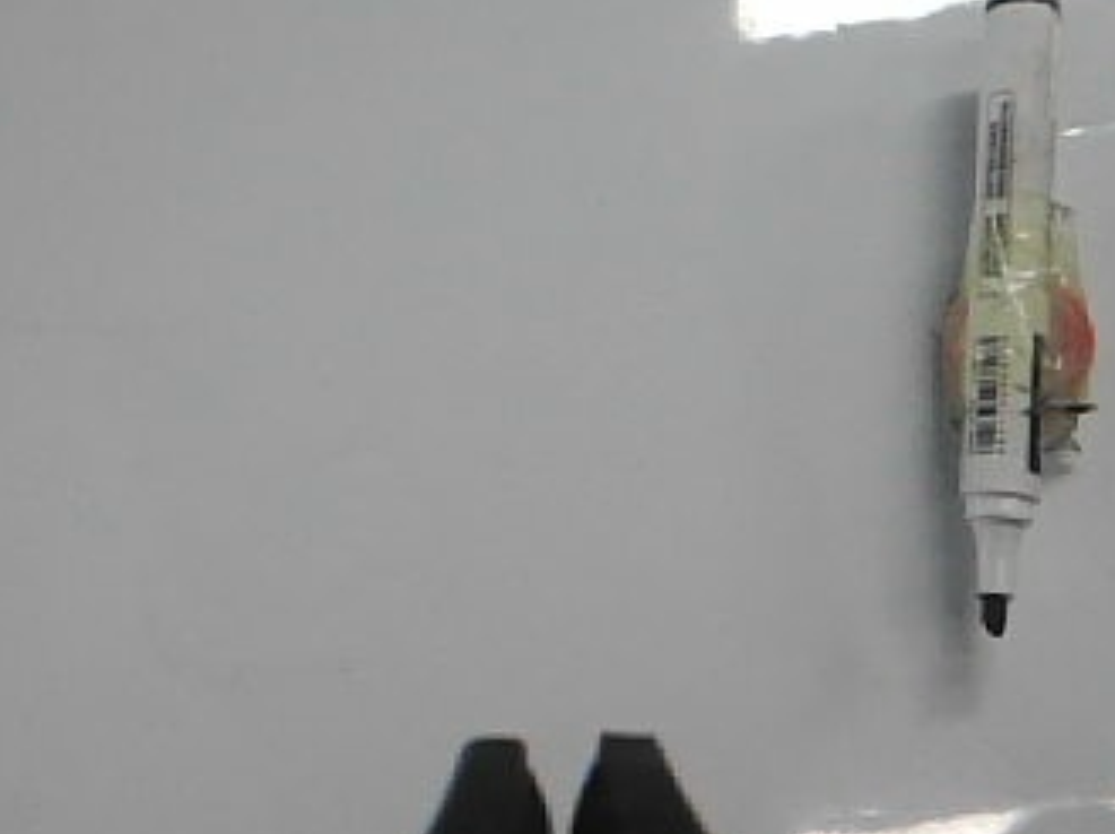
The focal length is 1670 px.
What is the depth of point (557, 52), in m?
0.376
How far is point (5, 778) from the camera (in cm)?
33.1
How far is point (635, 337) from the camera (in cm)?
35.3
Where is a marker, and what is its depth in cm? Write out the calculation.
Position in the image: (1021, 350)
Endpoints: (966, 302), (1051, 304)
Apparent span = √((1051 - 966)² + (304 - 302)²) = 85 px
Actual span ≈ 1.6 cm
Distance = focal length · actual span / apparent span = 1670 · 1.6 / 85 = 31.4 cm
